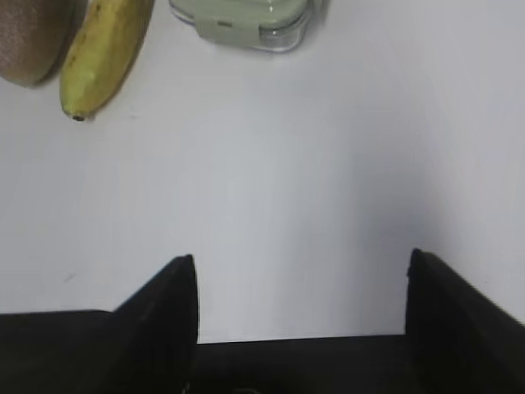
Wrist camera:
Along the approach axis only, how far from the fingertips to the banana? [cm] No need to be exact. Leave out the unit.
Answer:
25
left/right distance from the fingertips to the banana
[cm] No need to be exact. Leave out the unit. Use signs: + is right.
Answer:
-13
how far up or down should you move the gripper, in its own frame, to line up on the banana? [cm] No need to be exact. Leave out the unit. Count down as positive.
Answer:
-3
